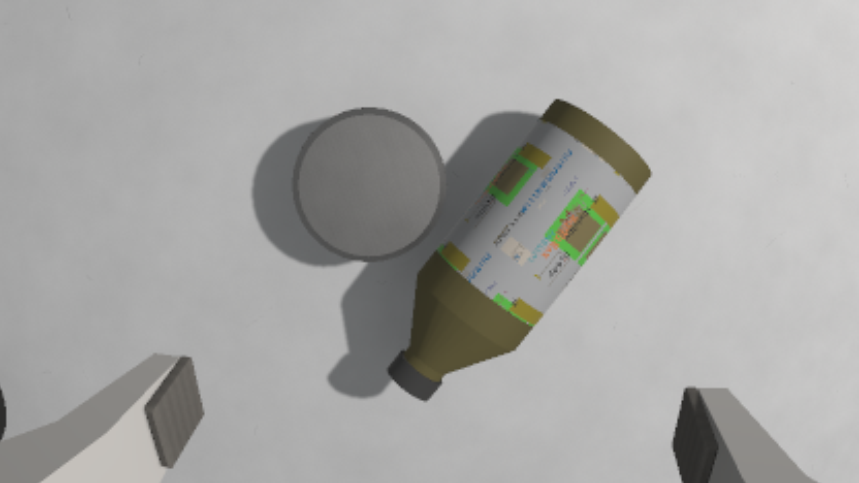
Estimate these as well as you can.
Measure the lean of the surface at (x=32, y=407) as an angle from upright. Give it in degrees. 90 degrees
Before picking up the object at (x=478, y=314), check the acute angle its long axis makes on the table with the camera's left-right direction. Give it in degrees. 52 degrees
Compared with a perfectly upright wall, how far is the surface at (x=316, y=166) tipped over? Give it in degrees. 90 degrees
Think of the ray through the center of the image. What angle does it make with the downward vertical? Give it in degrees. 10 degrees
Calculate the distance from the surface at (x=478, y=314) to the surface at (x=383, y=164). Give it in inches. 4 inches
